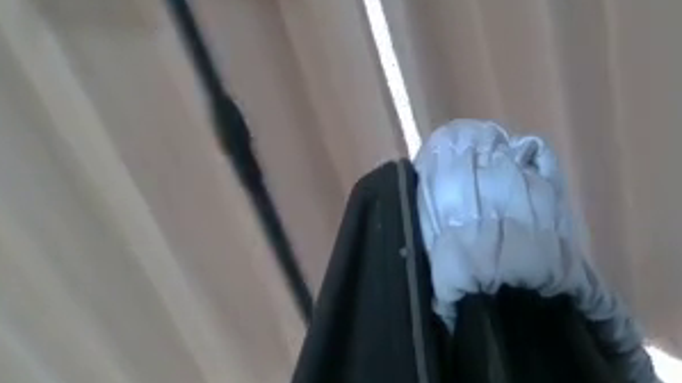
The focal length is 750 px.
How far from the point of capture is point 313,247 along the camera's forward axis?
118.5 cm

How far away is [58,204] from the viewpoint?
1187 mm

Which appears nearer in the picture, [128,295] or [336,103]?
[336,103]

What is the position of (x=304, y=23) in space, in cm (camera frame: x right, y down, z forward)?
(-4.6, -21.3, 96.9)

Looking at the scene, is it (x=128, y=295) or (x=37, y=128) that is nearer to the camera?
(x=37, y=128)

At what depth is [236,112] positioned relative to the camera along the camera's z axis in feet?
2.347

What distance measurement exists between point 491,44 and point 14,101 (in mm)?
657

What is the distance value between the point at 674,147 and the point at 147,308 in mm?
915

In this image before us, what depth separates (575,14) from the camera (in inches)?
35.84

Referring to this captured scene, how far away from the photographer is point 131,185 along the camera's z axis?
3.631 feet

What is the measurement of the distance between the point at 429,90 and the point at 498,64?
0.305ft

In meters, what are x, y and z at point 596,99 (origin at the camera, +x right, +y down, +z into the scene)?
(0.336, -0.123, 0.991)

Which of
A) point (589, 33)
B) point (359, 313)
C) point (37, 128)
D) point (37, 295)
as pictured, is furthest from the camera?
point (37, 295)

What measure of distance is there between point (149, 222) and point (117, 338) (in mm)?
324

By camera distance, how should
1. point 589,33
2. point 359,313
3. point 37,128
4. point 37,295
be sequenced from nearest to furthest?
point 359,313 → point 589,33 → point 37,128 → point 37,295

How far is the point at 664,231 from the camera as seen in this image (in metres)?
1.117

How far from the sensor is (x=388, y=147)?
1.040 metres

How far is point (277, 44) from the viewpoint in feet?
3.262

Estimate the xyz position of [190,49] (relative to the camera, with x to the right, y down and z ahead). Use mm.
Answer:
(-130, -124, 666)

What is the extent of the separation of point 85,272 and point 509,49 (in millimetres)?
778

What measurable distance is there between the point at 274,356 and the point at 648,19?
0.845 metres

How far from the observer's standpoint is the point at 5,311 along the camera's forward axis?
1.341m

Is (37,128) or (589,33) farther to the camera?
(37,128)
